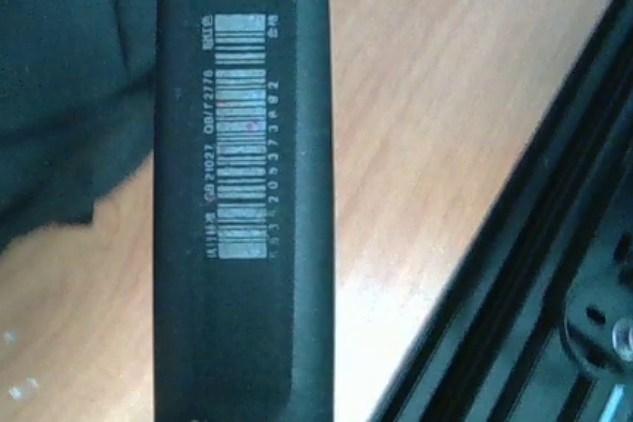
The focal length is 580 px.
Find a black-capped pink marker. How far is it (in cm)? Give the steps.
Position in the image: (243, 195)
Edges: (154, 289), (332, 288)
Size in the image = √((332 − 154)² + (289 − 288)²) = 178 px
Real size ≈ 2.7 cm
Distance = focal length × real size / size in the image = 580 × 2.7 / 178 = 8.8 cm
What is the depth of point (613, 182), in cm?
26.0
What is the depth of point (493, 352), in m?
0.242
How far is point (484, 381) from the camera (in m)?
0.238
